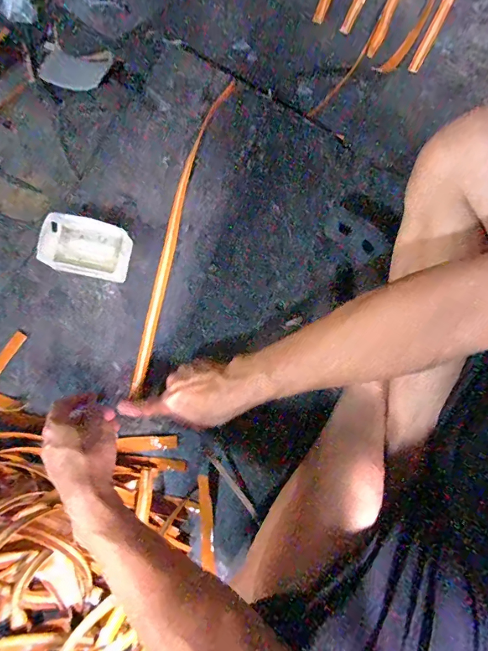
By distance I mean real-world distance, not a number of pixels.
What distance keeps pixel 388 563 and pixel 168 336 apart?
346 mm

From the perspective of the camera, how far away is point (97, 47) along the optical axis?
1.928 feet

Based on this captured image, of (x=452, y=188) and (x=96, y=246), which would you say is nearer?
(x=452, y=188)

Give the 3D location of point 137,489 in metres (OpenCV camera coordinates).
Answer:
(-0.131, 0.202, 0.478)

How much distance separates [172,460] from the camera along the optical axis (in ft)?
1.642

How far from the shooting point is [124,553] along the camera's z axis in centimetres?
30.3

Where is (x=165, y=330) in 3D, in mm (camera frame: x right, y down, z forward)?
(-104, 7, 515)

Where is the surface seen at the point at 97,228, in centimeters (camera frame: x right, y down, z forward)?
(-18.6, -12.3, 49.0)

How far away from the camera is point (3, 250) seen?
1.742 ft

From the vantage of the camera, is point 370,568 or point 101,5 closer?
point 370,568

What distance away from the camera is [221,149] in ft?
1.678

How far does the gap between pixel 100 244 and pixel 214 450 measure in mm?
308

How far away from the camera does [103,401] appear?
49.6 cm

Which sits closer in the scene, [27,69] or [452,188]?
[452,188]

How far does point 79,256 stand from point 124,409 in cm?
20.8

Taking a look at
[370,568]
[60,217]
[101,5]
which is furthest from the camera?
[101,5]

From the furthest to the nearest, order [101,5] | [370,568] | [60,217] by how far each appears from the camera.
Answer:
[101,5] → [60,217] → [370,568]

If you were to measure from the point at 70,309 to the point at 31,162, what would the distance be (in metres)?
0.226

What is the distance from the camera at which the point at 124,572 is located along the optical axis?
29.6 cm

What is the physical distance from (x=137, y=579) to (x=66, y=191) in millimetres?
475

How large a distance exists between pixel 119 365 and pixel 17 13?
0.536 metres

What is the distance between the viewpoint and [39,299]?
1.655 feet

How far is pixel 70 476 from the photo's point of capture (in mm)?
347
